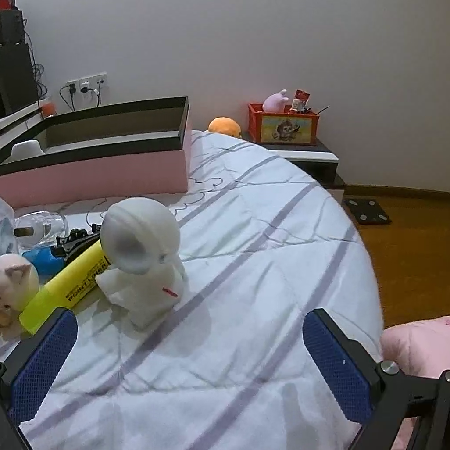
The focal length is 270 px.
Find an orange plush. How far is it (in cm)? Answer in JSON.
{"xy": [223, 124], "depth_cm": 108.2}
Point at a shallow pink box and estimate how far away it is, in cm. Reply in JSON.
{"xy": [131, 148], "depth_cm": 24.2}
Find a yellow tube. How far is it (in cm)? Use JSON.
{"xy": [75, 281], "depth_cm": 15.5}
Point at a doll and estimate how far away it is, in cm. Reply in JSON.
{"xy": [9, 285], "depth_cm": 13.9}
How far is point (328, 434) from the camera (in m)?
0.086
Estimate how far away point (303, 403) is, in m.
0.102
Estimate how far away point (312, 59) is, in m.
1.073
